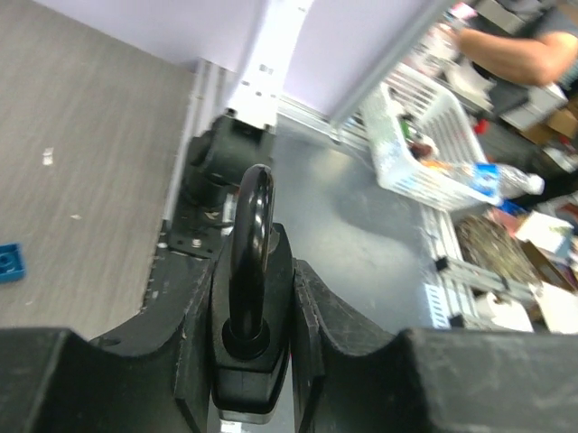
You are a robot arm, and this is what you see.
(1) What's the distance from my viewpoint to the point at (303, 216)? A rough figure will do. Reply in plain English.
Solution: Approximately 64 centimeters.
(2) From the camera, how far is the point at (3, 198)? A rough figure will do. Reply in plain English.
Solution: The depth is 40 centimeters.
(3) Give me the range from the camera to the point at (242, 22). A rough figure will do. Reply in plain English.
Solution: It's roughly 66 centimeters from the lens.
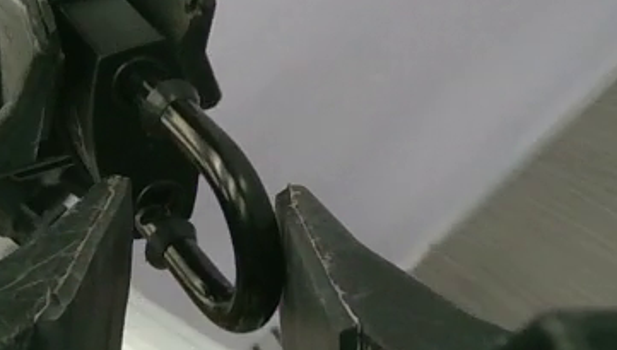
(4) What's the distance from my viewpoint to the point at (38, 163)? A rough figure will do. Reply in plain English.
Solution: Approximately 21 centimeters.
(5) From the camera, how far is the point at (547, 291)? A rough figure will do. Reply in plain English.
Solution: The depth is 66 centimeters.
(6) Give me the range from the camera to the point at (412, 70). A rough figure will do. Reply in plain English.
Solution: It's roughly 82 centimeters from the lens.
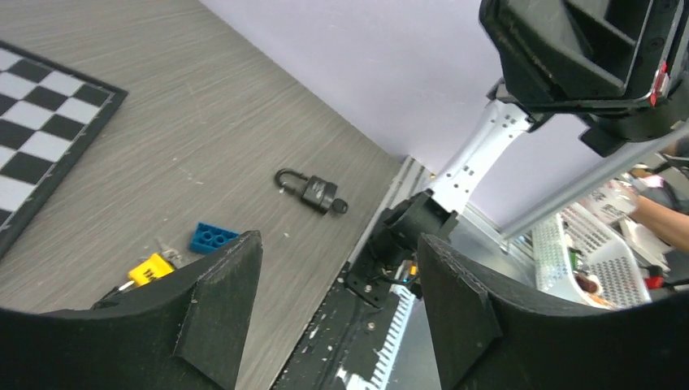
(7) What's the distance from my viewpoint to the point at (327, 119)? A rough figure will do. Reply in plain English.
Solution: Approximately 75 centimeters.
(8) From the camera, how far is the point at (218, 35)? A rough figure will do. Reply in plain English.
Solution: The depth is 74 centimeters.
(9) Give me the range from the camera to the point at (529, 22). A rough figure will do. Reply in plain English.
Solution: It's roughly 13 centimeters from the lens.
